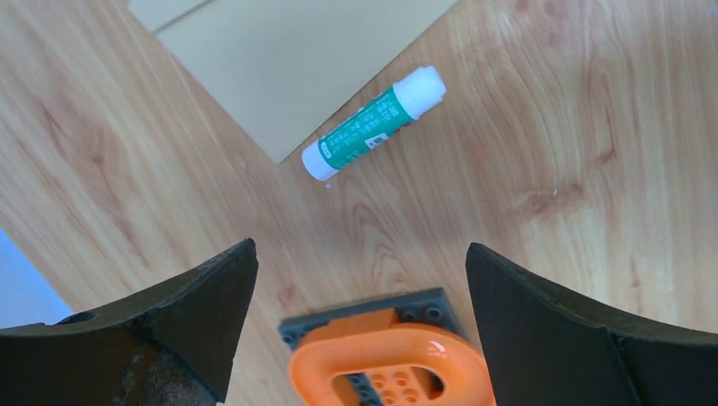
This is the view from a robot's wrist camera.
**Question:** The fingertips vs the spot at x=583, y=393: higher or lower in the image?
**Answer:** Higher

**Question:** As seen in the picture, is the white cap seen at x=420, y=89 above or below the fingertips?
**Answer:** Above

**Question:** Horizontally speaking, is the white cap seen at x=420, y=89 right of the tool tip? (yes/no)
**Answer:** Yes

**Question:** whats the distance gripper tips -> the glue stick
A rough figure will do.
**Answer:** roughly 64 millimetres

